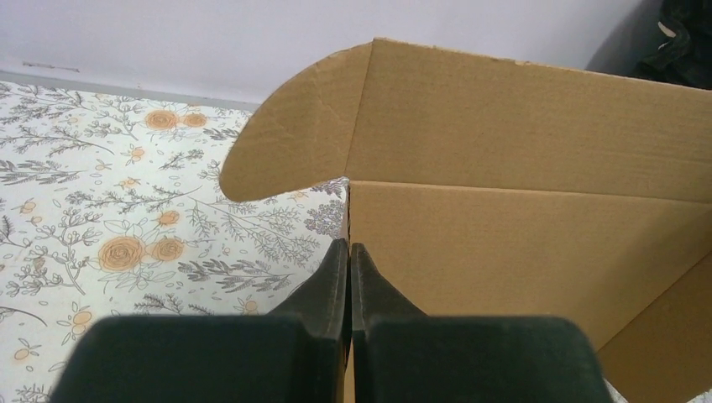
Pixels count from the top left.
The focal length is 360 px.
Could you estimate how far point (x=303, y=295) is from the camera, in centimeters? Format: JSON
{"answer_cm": 9}
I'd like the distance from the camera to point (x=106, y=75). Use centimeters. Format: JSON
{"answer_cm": 50}
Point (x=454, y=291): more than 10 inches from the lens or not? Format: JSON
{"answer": false}
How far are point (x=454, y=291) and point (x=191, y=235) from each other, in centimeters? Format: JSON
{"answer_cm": 29}
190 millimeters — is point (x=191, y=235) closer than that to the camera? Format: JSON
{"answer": false}
